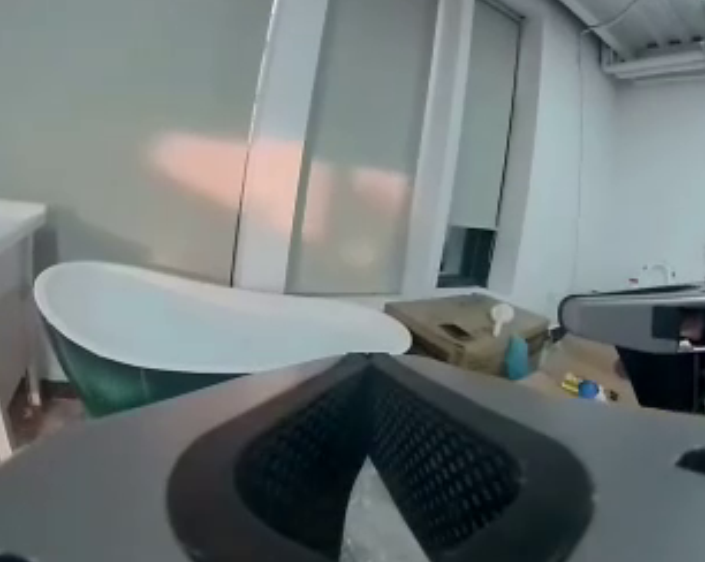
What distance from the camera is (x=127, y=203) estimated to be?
1311 mm

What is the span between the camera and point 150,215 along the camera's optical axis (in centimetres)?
137.3

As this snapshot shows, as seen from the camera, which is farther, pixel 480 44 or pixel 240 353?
pixel 480 44

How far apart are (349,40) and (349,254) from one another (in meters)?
1.170

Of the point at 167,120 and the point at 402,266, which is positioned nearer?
the point at 167,120

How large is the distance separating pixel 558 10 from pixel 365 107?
1965 mm

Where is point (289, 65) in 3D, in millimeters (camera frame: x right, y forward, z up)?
(-287, 1295, 919)

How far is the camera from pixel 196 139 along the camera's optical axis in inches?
53.25

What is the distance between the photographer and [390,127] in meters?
1.788

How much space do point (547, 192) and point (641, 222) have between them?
125.4cm

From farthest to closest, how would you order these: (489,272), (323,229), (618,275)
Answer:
(618,275) → (489,272) → (323,229)

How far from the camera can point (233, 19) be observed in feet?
4.009

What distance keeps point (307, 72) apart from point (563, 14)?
2.323 m

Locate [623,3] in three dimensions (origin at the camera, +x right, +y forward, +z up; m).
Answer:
(2.210, 1.723, 2.043)

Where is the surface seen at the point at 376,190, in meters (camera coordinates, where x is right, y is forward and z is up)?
(0.134, 1.874, 0.498)

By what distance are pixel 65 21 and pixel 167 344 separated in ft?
4.530

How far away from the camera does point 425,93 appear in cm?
181.2

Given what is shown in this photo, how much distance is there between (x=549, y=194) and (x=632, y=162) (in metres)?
1.243

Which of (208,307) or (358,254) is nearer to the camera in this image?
(208,307)

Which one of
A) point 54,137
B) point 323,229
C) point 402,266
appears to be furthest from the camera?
point 402,266

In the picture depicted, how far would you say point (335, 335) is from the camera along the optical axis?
153.3 centimetres

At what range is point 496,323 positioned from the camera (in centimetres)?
152.3

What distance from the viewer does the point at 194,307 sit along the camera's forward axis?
1.337 m
